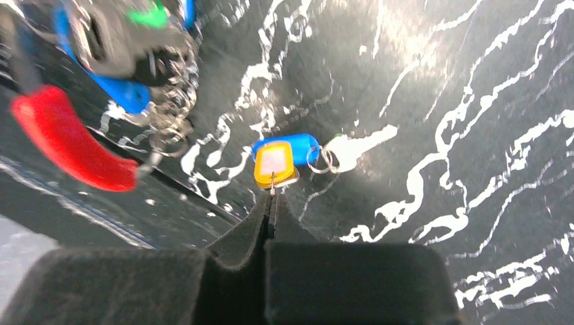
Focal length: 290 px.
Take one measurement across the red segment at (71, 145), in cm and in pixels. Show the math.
Actual size ≈ 1.7 cm
Endpoints: (54, 164), (87, 130)
Size in the image = sqrt((87 - 54)^2 + (164 - 130)^2) = 47 px
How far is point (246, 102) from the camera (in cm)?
20.1
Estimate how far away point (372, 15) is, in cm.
17.5
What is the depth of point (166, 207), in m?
0.244
